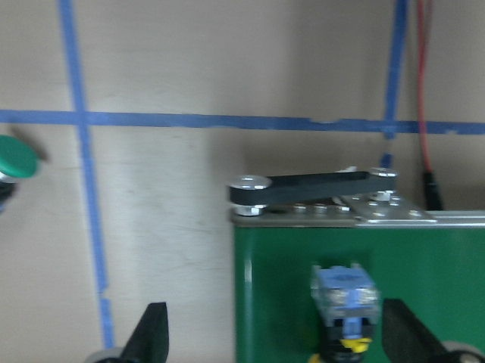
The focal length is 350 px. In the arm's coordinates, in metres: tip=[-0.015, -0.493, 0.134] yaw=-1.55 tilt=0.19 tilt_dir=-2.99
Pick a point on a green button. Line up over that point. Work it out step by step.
Green button: pixel (17, 155)
Where the gripper would land: (260, 238)
Offset right in the picture ≈ -0.187 m
Offset up in the picture ≈ 0.045 m
Picture right, in the arm's axes = (cos(yaw), sin(yaw)) = (cos(-1.55), sin(-1.55)) = (0.021, -1.000)
Picture up, in the arm's axes = (-sin(yaw), cos(yaw)) = (1.000, 0.021)
Move = offset right · picture right + offset up · picture up = -0.187 · (0.021, -1.000) + 0.045 · (1.000, 0.021) = (0.041, 0.188) m
Goal = tip + move = (-0.015, -0.493) + (0.041, 0.188) = (0.026, -0.305) m
Distance to move = √(0.041² + 0.188²) = 0.192 m
Lined up to begin with (within 0.02 m)? 0.192 ≥ 0.02, so no
